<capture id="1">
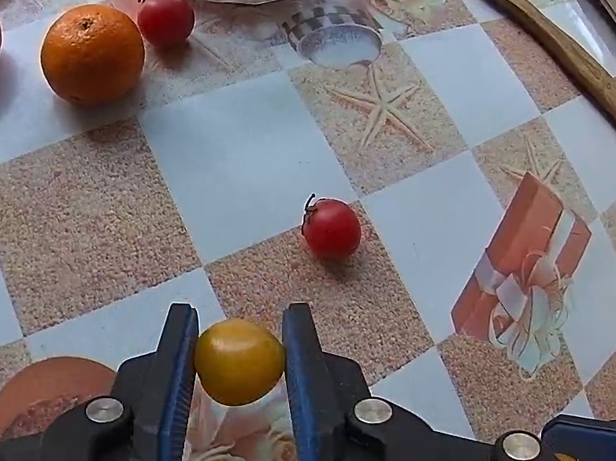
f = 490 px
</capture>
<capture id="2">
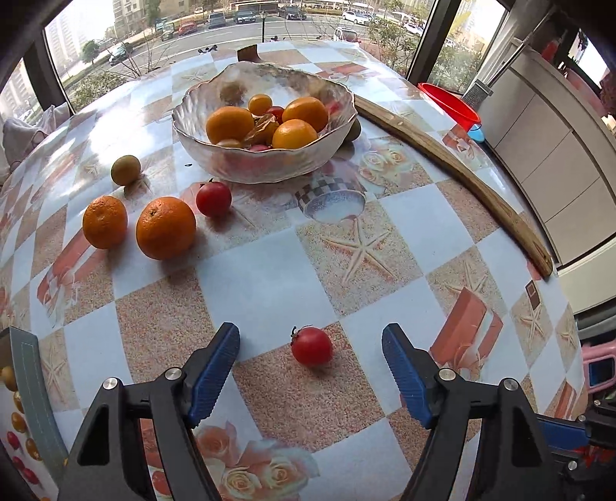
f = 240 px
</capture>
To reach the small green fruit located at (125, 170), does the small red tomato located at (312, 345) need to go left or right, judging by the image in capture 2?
left

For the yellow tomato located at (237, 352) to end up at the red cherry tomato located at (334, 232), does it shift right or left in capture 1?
right

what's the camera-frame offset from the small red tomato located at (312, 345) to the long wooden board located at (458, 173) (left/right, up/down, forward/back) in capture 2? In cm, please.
right 13.7 centimeters, up 12.3 centimeters, forward 7.0 centimeters

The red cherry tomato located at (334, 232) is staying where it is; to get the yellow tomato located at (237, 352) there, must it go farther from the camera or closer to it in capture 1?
farther

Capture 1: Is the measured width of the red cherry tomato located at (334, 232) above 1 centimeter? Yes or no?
yes

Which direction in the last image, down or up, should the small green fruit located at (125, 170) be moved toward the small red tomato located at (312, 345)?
down

